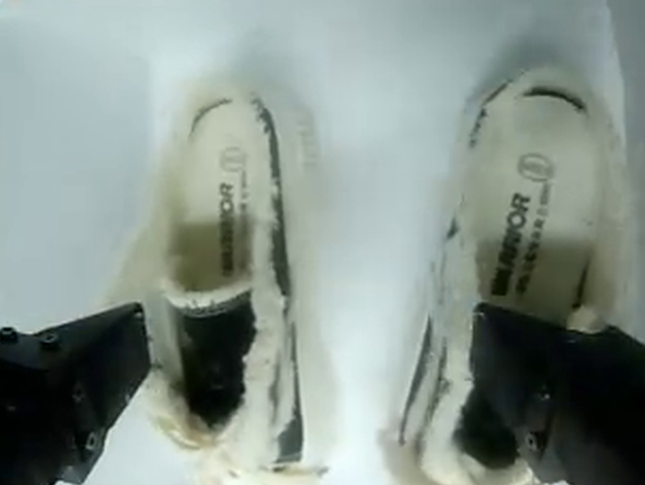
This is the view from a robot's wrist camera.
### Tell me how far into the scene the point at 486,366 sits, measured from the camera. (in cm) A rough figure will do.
10 cm

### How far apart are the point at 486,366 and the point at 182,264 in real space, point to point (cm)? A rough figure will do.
17 cm

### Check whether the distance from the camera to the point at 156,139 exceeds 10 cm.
yes

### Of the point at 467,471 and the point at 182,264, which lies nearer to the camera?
the point at 467,471

